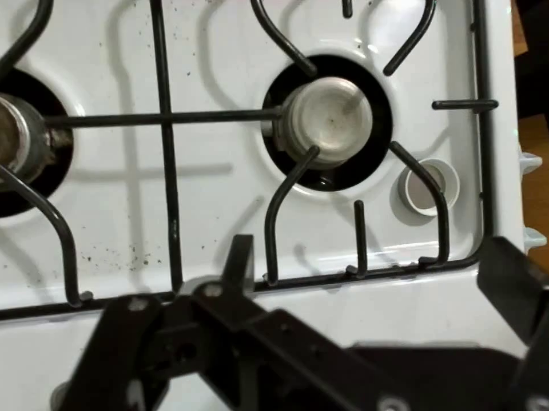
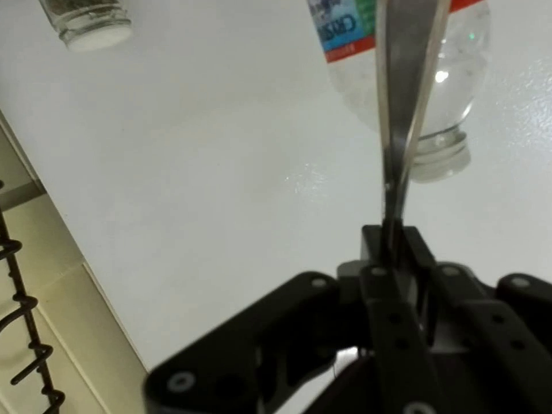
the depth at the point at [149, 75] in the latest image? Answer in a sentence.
Judging by eye, the point at [149, 75] in the latest image is 398 millimeters from the camera.

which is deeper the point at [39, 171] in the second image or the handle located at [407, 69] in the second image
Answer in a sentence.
In terms of distance to the camera, between the point at [39, 171] in the second image and the handle located at [407, 69] in the second image the larger belongs to the point at [39, 171] in the second image.

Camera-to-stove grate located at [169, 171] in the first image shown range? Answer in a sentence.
Along the camera's viewing axis, the stove grate located at [169, 171] in the first image shown is 301 millimeters out.

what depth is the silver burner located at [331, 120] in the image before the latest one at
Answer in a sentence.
The silver burner located at [331, 120] in the image before the latest one lies at roughly 299 millimeters from the camera.

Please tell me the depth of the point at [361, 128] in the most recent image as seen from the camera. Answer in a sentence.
The point at [361, 128] in the most recent image is at a depth of 359 millimeters.

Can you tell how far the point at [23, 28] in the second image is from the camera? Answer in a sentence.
From where the picture was taken, the point at [23, 28] in the second image is about 412 millimeters away.

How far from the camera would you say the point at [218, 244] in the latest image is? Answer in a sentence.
The estimated depth of the point at [218, 244] in the latest image from the camera is 457 millimeters.

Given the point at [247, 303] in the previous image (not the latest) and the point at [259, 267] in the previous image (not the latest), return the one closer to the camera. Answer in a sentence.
The nearer to the camera, of the point at [247, 303] in the previous image (not the latest) and the point at [259, 267] in the previous image (not the latest), is the point at [247, 303] in the previous image (not the latest).

